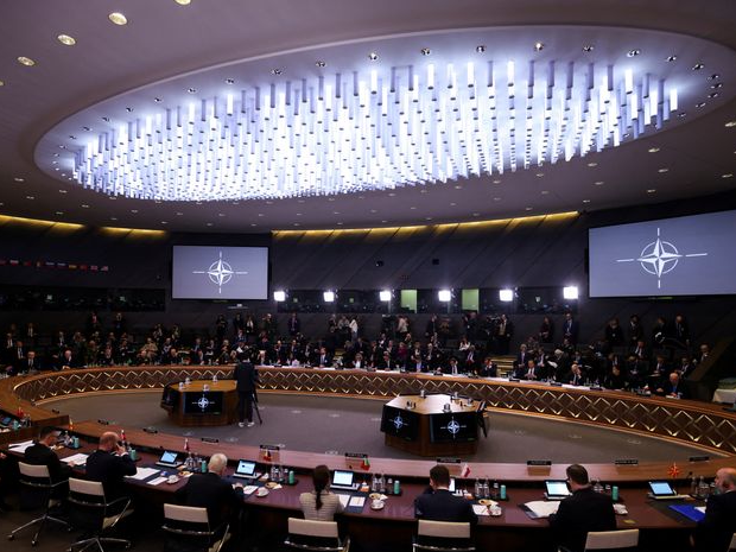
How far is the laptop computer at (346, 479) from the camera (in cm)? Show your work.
Edges: (331, 485), (358, 485)
Real span ≈ 29.2 cm
Apparent span = 358 − 331 = 27 px
Focal length ≈ 430 px
Distance from the camera = focal length × real span / apparent span = 430 × 29.2 / 27 = 465.0 cm
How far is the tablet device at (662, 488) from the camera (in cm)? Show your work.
Edges: (649, 492), (677, 492)
Real span ≈ 27.1 cm
Apparent span = 677 − 649 = 28 px
Distance from the camera = focal length × real span / apparent span = 430 × 27.1 / 28 = 416.2 cm
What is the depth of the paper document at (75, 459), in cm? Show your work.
Edges: (61, 460), (87, 458)
Real span ≈ 32.6 cm
Apparent span = √((87 − 61)² + (460 − 458)²) = 26 px
Distance from the camera = focal length × real span / apparent span = 430 × 32.6 / 26 = 539.2 cm
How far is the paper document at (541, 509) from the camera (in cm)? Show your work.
Edges: (523, 505), (559, 505)
Real span ≈ 33.0 cm
Apparent span = 559 − 523 = 36 px
Distance from the camera = focal length × real span / apparent span = 430 × 33.0 / 36 = 394.2 cm
